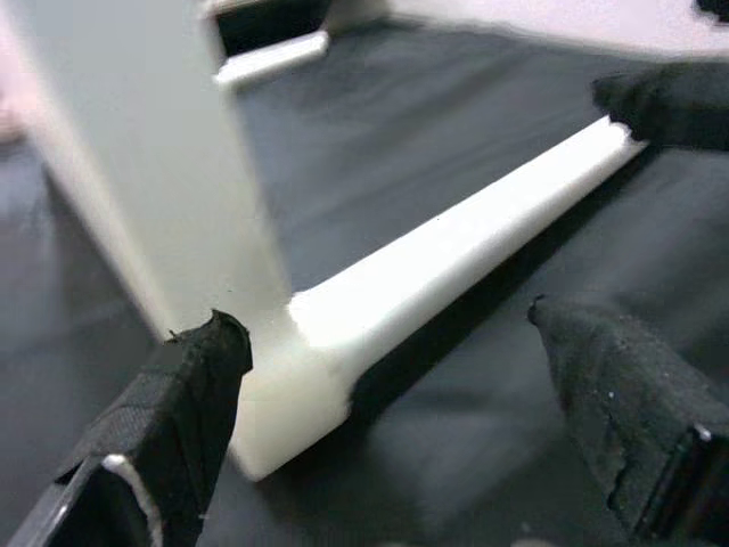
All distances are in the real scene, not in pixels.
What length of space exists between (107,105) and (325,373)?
10.8cm

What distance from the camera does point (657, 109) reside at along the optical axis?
14.7 centimetres

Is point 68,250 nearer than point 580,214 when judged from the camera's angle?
No

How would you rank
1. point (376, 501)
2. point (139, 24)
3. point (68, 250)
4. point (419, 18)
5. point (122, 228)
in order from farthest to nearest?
1. point (419, 18)
2. point (68, 250)
3. point (376, 501)
4. point (122, 228)
5. point (139, 24)

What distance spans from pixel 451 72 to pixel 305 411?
483 millimetres

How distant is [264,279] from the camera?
0.149m

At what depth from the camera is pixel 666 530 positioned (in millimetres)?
67

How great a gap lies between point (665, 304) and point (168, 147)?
218 millimetres

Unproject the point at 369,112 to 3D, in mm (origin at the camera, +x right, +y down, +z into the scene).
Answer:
(0, -175, 490)

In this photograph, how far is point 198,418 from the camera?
0.249ft

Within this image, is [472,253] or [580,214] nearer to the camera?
[472,253]

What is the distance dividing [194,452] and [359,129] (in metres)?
0.424

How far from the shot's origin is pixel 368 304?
18.1cm

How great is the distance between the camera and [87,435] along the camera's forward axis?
64mm

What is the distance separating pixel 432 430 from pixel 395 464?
20mm

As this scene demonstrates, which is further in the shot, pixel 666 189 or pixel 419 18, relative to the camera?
pixel 419 18

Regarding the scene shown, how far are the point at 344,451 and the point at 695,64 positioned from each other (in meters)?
0.179

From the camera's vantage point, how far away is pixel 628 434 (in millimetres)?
72

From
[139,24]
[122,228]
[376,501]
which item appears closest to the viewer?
[139,24]

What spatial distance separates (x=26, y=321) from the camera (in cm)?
31.2

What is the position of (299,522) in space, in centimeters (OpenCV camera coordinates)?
(-2.6, 9.0, 17.0)

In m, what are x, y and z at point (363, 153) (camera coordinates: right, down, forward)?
(-0.005, -0.111, 0.415)

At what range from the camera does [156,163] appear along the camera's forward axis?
11.1 cm
